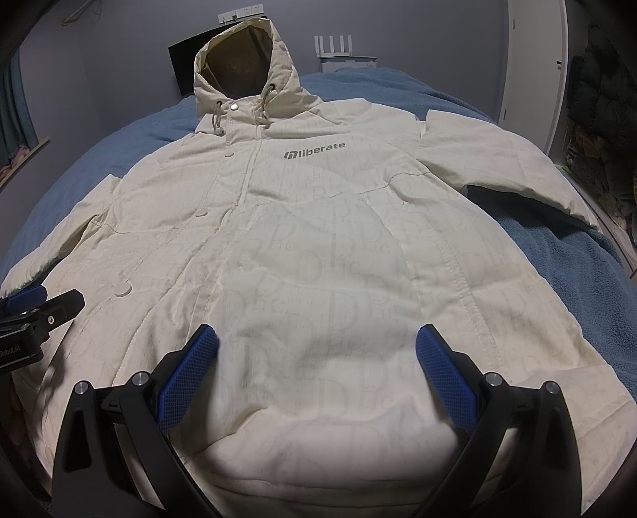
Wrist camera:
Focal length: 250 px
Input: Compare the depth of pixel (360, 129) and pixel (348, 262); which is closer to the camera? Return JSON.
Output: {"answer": "pixel (348, 262)"}
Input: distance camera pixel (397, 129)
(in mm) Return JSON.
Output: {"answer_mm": 307}
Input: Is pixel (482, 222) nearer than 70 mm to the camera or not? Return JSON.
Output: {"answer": false}
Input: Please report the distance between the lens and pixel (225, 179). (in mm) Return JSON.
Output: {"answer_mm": 302}
